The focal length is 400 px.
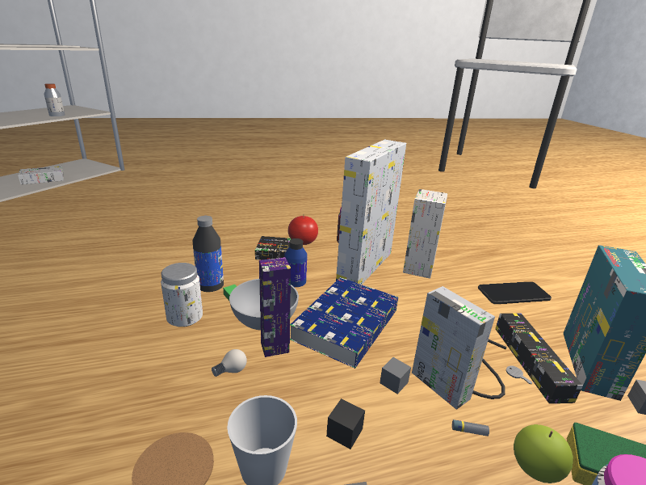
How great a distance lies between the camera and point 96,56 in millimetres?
2373

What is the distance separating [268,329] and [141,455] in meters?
0.250

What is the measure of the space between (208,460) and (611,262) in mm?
687

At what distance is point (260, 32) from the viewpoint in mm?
2559

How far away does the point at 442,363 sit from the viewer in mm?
627

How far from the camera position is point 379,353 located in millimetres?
732

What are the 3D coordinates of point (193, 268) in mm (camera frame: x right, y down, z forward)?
(-243, 49, 755)

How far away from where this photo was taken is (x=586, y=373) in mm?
665

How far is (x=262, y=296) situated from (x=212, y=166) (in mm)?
1191

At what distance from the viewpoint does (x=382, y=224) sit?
95.2cm

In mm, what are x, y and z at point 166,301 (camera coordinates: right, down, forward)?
(-288, 108, 744)

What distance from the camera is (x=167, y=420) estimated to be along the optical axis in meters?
0.584

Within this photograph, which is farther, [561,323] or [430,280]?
[430,280]

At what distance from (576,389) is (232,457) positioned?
0.533 metres

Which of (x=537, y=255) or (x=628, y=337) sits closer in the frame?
(x=628, y=337)

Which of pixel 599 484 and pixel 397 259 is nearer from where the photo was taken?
pixel 599 484

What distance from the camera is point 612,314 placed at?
0.615 metres
